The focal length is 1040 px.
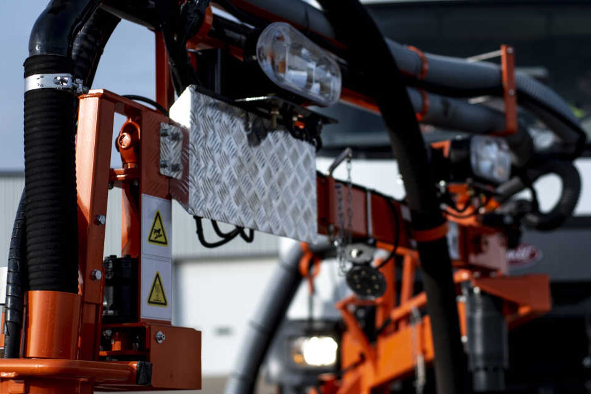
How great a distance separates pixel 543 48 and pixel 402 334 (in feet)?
6.62

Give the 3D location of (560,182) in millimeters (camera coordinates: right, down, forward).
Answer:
(1386, -74, 5375)

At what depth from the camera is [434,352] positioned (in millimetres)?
3623

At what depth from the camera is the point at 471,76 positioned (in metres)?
3.91

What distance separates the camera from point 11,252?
6.76 feet

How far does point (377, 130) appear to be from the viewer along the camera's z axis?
17.6 feet

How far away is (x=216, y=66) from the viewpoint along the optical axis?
2.69 meters

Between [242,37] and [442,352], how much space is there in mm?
1454

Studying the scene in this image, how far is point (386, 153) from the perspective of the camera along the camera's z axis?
527 cm

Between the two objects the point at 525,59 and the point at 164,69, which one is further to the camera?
the point at 525,59

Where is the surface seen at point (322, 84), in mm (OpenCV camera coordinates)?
(76, -315, 2874)

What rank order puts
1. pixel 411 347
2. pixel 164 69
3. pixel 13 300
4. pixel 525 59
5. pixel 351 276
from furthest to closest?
pixel 525 59 → pixel 411 347 → pixel 351 276 → pixel 164 69 → pixel 13 300

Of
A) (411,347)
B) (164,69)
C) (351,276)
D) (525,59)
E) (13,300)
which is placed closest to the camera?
(13,300)

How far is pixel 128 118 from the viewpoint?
7.46ft

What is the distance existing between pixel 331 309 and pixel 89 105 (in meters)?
3.06

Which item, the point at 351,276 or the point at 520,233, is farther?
the point at 520,233

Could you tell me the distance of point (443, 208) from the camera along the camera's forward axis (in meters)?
4.40

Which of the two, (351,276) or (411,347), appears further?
(411,347)

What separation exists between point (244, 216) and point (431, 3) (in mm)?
3535

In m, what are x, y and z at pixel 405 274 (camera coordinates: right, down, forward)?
(0.52, 0.37, 4.89)

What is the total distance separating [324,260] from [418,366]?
76cm

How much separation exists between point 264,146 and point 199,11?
1.29 ft

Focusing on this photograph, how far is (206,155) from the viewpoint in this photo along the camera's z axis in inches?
95.6
